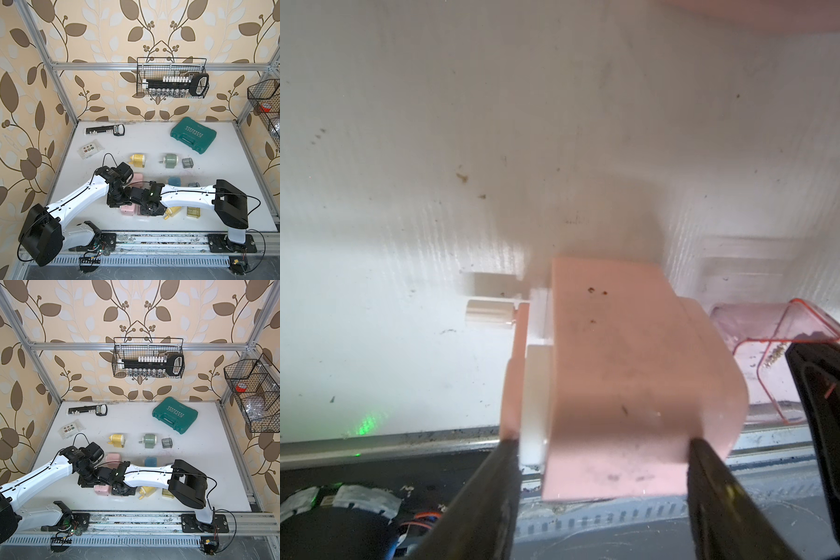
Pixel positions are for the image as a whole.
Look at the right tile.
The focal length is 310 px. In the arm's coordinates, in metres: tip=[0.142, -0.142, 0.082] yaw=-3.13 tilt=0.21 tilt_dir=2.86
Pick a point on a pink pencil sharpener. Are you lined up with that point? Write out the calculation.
Pink pencil sharpener: pixel (623, 368)
Spot straight below the gripper: (603, 456)
Gap right in the image ~ 0.007 m
Gap up in the image ~ 0.025 m
Image right, in the arm's axes = (cos(yaw), sin(yaw)) = (cos(-3.13), sin(-3.13)) = (-1.000, -0.012)
Image up, in the arm's axes = (-sin(yaw), cos(yaw)) = (0.012, -1.000)
Move = gap right * image right + gap up * image up = 0.007 * (-1.000, -0.012) + 0.025 * (0.012, -1.000) = (-0.007, -0.025) m
New position = tip + move = (0.142, -0.142) + (-0.007, -0.025) = (0.135, -0.167) m
Length of the move = sqrt((-0.007)**2 + (-0.025)**2) = 0.026 m
Lined up (within 0.02 m)? 0.026 >= 0.02, so no
